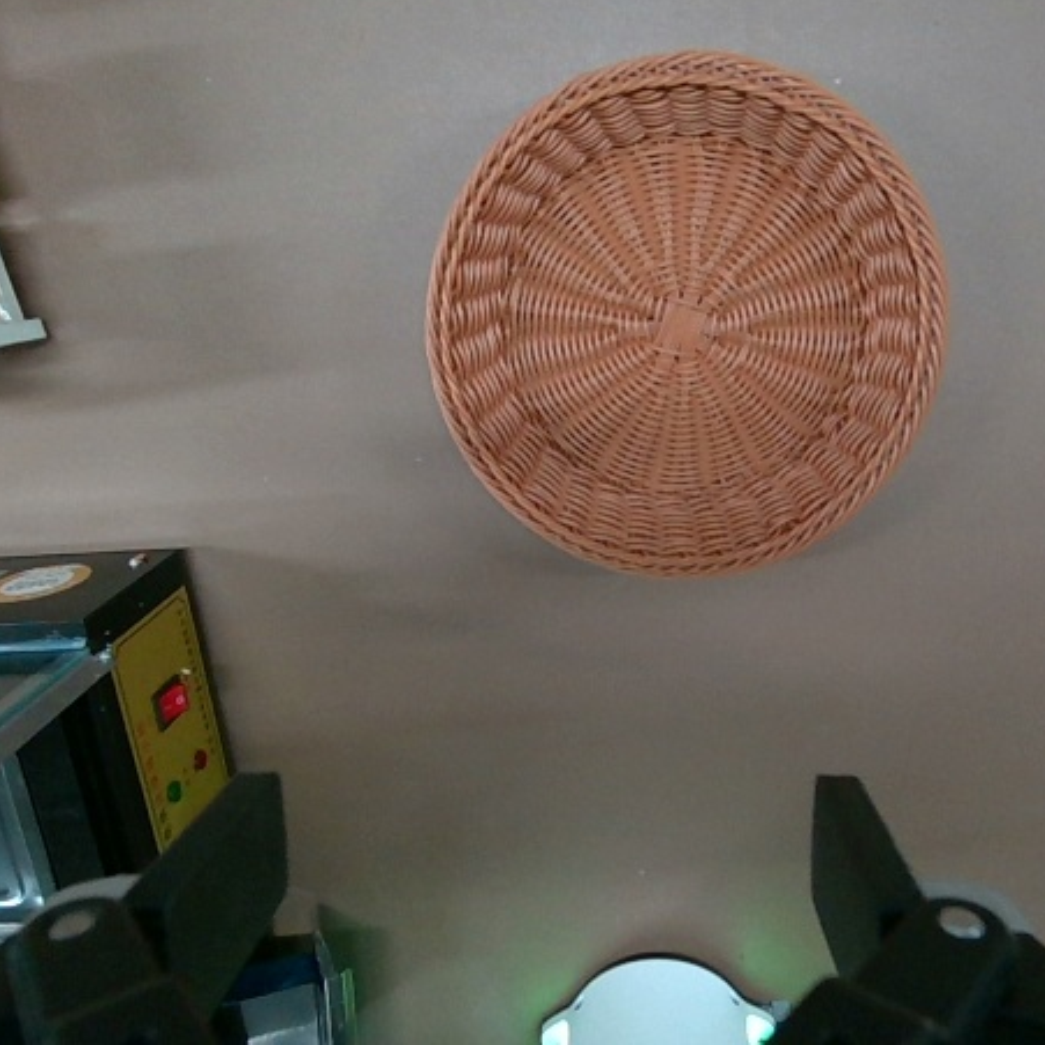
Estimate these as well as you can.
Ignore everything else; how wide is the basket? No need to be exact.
That'd be about 0.29m.
